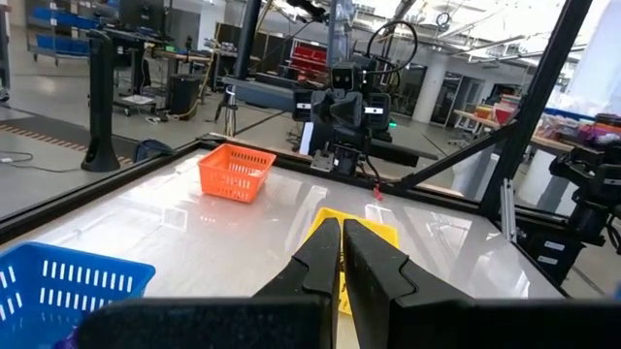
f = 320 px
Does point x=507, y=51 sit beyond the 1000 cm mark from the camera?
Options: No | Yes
No

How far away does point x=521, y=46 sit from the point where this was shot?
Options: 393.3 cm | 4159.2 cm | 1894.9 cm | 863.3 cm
393.3 cm

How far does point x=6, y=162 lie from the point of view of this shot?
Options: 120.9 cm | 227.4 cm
227.4 cm

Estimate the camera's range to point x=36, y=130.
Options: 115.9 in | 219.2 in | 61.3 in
115.9 in

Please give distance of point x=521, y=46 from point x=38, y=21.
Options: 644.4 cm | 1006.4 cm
644.4 cm

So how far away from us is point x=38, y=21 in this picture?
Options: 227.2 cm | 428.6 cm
428.6 cm

